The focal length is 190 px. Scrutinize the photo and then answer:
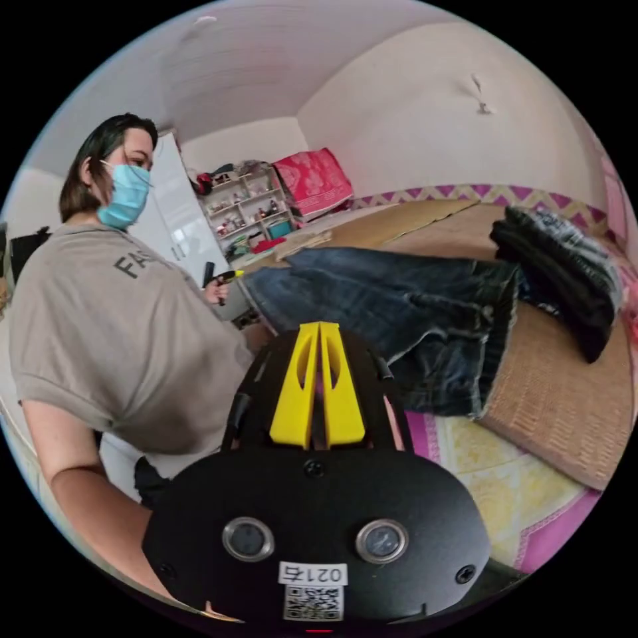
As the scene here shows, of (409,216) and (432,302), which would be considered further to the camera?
(409,216)

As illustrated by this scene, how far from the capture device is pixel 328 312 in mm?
452

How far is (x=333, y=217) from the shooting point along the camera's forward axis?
235.8cm

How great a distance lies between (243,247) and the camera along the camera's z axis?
2.35 m

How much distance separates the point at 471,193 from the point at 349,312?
1.93 meters

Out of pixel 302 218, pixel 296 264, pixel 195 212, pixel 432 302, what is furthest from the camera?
pixel 302 218

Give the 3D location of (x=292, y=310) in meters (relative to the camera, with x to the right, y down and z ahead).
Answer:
(-0.088, -0.045, 0.528)

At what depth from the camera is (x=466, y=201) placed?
117.4 centimetres

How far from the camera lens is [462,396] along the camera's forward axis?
0.688 feet

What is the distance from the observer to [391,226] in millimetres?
987

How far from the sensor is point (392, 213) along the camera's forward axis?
1373 millimetres

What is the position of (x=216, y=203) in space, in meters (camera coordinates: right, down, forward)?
(-1.567, -1.811, 2.172)

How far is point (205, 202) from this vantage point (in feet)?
6.82

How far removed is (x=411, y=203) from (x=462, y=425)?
7.010ft

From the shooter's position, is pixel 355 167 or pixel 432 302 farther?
pixel 355 167

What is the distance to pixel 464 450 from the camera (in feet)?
0.58

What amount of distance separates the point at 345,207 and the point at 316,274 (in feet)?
8.60

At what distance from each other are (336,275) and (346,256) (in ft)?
0.60

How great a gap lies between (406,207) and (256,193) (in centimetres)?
214.5

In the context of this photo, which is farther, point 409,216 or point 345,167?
point 345,167

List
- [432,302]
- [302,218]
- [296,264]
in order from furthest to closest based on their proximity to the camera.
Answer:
[302,218] > [296,264] > [432,302]

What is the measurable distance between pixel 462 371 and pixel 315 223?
2.70 metres

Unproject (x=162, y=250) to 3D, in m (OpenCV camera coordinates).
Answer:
(-1.882, -0.885, 1.630)
